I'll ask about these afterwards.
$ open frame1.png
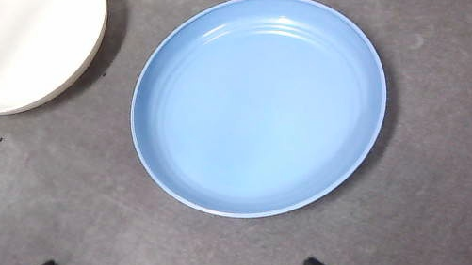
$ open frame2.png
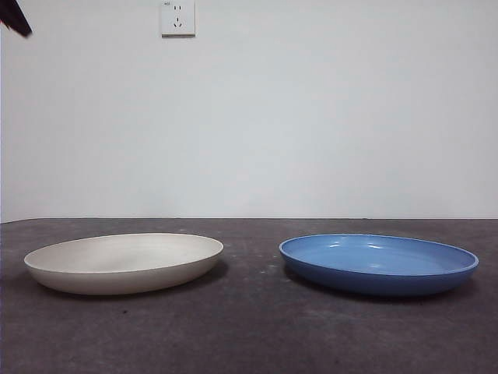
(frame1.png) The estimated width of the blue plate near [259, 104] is 20 cm.
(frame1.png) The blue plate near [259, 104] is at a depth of 36 cm.
